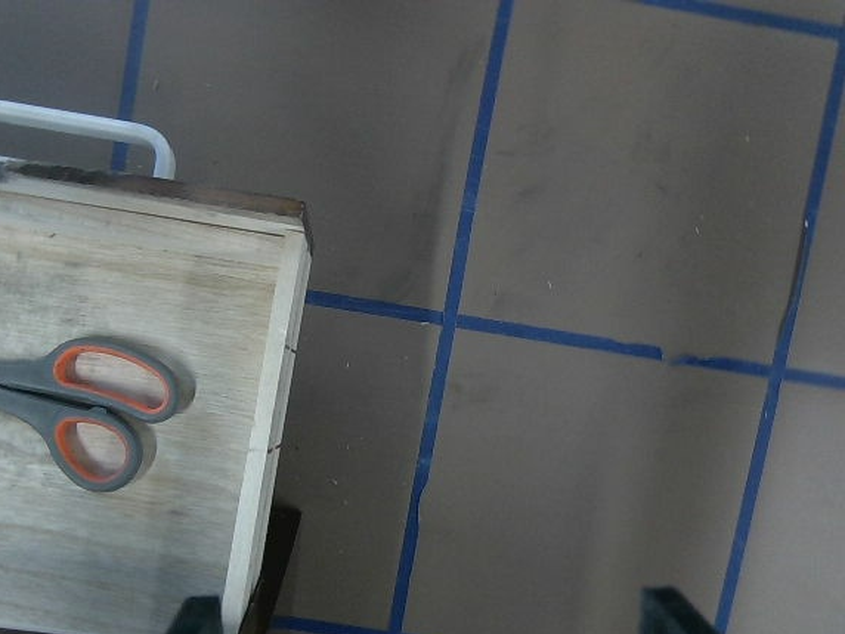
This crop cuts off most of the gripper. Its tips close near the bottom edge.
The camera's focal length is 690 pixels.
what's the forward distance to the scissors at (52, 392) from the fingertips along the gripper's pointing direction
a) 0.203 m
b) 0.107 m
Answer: a)
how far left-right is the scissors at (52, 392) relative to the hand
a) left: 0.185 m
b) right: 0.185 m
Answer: a)
